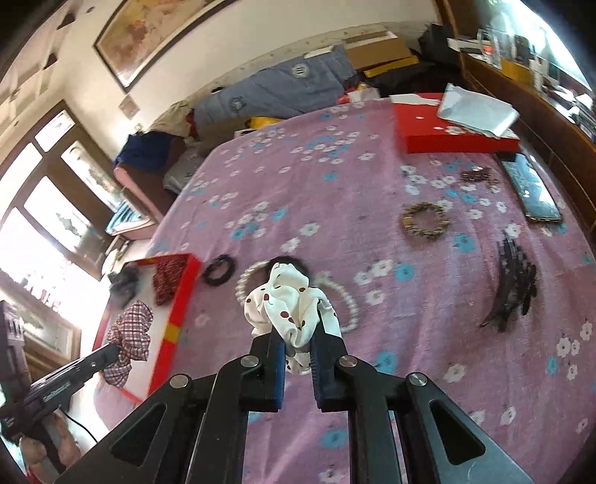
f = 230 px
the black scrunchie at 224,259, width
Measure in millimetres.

57

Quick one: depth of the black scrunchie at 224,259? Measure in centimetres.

35.1

